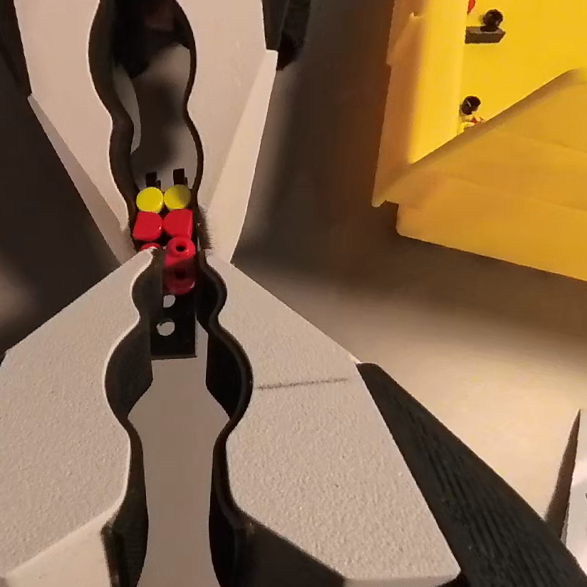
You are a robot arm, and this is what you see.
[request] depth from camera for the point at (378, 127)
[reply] ~25.0 centimetres
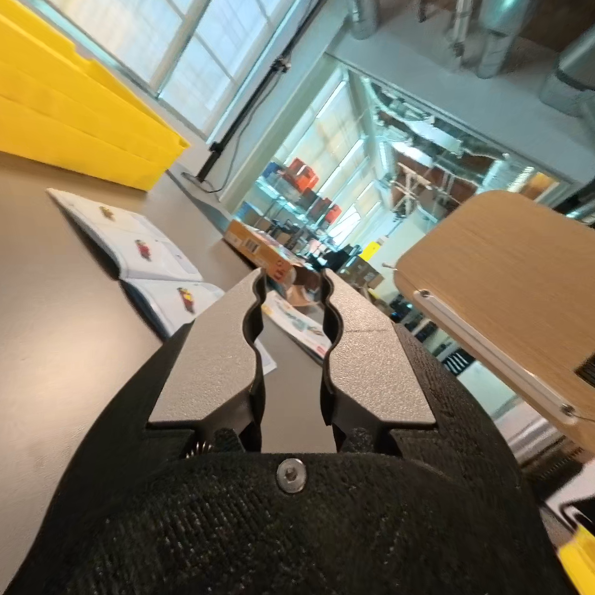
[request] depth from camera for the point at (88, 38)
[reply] ~194.1 centimetres
